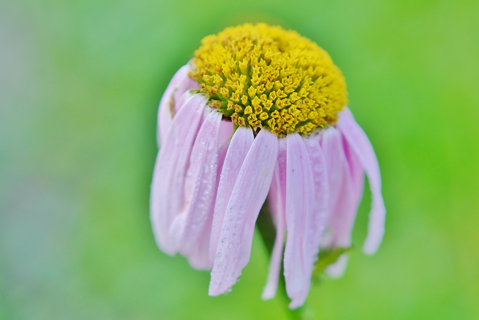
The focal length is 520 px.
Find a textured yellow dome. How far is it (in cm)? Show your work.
Pixel: (270, 79)
Edge pixels: (195, 55), (345, 102)
Size in the image = sqrt((345 - 195)^2 + (102 - 55)^2) = 157 px
True size ≈ 1.9 cm
Depth = focal length * true size / size in the image = 520 * 1.9 / 157 = 6.3 cm
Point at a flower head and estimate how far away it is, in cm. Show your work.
Pixel: (258, 158)
Edge pixels: (247, 24), (291, 307)
Size in the image = sqrt((291 - 247)^2 + (307 - 24)^2) = 286 px
True size ≈ 3.5 cm
Depth = focal length * true size / size in the image = 520 * 3.5 / 286 = 6.4 cm
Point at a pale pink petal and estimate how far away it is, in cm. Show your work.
Pixel: (298, 219)
Edge pixels: (296, 307), (298, 135)
Size in the image = sqrt((298 - 296)^2 + (307 - 135)^2) = 172 px
True size ≈ 2.1 cm
Depth = focal length * true size / size in the image = 520 * 2.1 / 172 = 6.3 cm
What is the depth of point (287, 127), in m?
0.062
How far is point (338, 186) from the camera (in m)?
0.071
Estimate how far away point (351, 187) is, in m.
0.072
